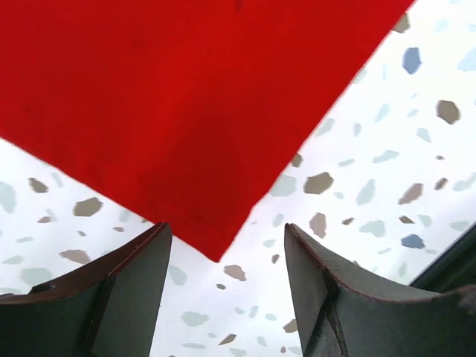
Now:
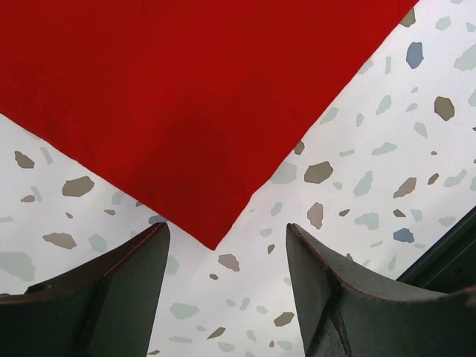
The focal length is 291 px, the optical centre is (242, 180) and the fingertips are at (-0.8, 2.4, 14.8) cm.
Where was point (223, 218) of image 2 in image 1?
[225, 231]
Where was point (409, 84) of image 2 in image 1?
[408, 90]
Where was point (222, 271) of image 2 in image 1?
[228, 281]
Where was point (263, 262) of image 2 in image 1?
[268, 271]
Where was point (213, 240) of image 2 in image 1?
[217, 252]
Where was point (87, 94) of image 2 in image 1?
[89, 122]
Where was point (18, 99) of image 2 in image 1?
[29, 131]
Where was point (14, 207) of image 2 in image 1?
[32, 228]
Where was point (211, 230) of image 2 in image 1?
[215, 242]
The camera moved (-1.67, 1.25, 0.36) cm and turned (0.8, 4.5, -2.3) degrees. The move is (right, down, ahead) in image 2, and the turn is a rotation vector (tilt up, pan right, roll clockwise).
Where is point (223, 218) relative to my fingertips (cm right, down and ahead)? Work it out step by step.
Match in image 1: (225, 231)
Lens distortion: small
With the camera's turn undone = (225, 231) rotated by (-0.8, -4.5, 2.3) degrees = (200, 234)
Shift in x = 200 − 223 = -23 px
Pixels from centre = 200 − 242 = -42 px
Depth = (focal length × move right − pixels from centre × move ahead) ÷ shift = (291 × (-1.67) − (-42) × 0.36) ÷ (-23) = (-485.97 − (-15.12)) ÷ (-23) = -470.85 ÷ (-23) = 20.5 cm
Right of the camera = (x − centre x) × depth ÷ focal length = (223 − 242) × 20.5 ÷ 291 = -1.3 cm
Down from the camera = (y − centre y) × depth ÷ focal length = (218 − 180) × 20.5 ÷ 291 = 2.7 cm
Offset = (right, down, depth) − fingertips = (-1.3, 2.7, 20.5) − (-0.8, 2.4, 14.8) = (-0.5, 0.3, 5.7) cm
Between the fingers? no
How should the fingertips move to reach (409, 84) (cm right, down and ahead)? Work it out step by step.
Match in image 1: (408, 90)
Lens distortion: small
With the camera's turn undone = (408, 90) rotated by (-0.8, -4.5, 2.3) degrees = (382, 104)
Shift in x = 382 − 409 = -27 px
Pixels from centre = 382 − 242 = 140 px
Depth = (focal length × move right − pixels from centre × move ahead) ÷ shift = (291 × (-1.67) − 140 × 0.36) ÷ (-27) = (-485.97 − 50.4) ÷ (-27) = -536.37 ÷ (-27) = 19.9 cm
Right of the camera ≈ 11.6 cm
Down from the camera ≈ -6.7 cm
Offset = (right, down, depth) − fingertips = (11.6, -6.7, 19.9) − (-0.8, 2.4, 14.8) = (12.4, -9.1, 5.1) cm
Between the fingers? no
